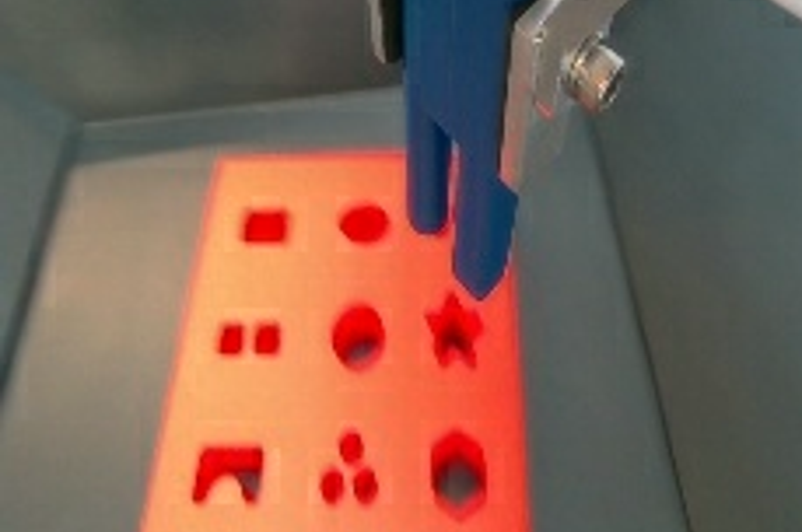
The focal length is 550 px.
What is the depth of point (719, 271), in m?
0.383
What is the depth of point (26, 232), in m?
0.462
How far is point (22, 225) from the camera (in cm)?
46.1
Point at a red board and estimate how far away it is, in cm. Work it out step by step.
Position in the image: (341, 411)
Edge pixels: (176, 371), (520, 371)
Size in the image = 520 - 176 = 344 px
Actual size ~ 22.9 cm
Distance = focal length * actual size / size in the image = 550 * 22.9 / 344 = 36.6 cm
